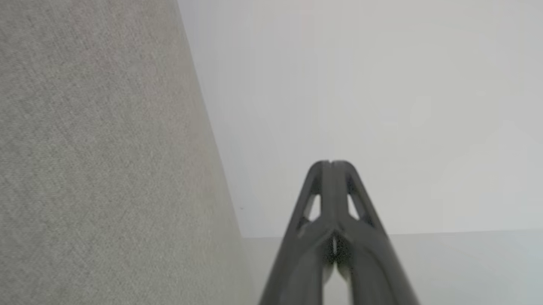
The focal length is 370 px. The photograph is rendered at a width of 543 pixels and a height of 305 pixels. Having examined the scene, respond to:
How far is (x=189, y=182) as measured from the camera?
0.406 meters

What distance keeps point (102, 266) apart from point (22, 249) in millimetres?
68

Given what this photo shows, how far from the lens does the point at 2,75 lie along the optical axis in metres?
0.187

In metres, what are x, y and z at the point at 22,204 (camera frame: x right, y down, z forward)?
(-0.119, 0.025, 0.200)

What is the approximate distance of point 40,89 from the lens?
0.682ft

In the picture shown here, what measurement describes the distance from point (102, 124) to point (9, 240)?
0.294ft

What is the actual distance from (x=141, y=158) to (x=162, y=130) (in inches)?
1.80

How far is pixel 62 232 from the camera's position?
226 mm

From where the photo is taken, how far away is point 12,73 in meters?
0.192

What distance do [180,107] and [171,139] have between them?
1.49 inches

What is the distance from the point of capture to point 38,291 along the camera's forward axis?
213mm

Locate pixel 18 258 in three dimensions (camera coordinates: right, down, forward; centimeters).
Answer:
(-11.9, 5.0, 19.9)

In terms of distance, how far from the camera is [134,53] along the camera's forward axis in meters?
0.299

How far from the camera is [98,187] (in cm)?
25.6

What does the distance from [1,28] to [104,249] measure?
0.475 feet

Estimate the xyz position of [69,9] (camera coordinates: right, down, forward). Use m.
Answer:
(-0.117, -0.084, 0.227)

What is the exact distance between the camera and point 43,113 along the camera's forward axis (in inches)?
8.28

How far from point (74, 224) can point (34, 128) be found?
62 mm
